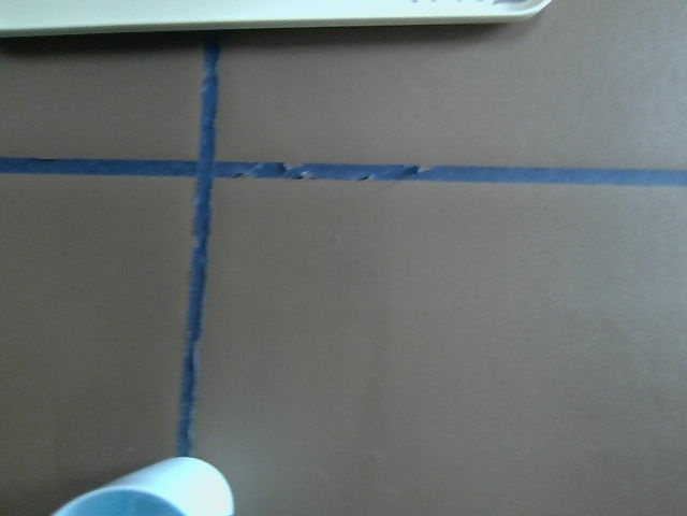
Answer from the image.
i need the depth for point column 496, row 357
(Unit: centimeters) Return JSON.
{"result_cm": 29.5}
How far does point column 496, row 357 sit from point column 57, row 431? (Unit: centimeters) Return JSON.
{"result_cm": 25.5}
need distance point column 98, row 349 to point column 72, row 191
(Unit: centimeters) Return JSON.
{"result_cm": 9.4}
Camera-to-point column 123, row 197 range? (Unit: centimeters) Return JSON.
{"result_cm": 29.4}
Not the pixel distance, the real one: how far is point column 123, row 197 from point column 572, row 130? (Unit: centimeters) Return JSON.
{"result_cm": 27.8}
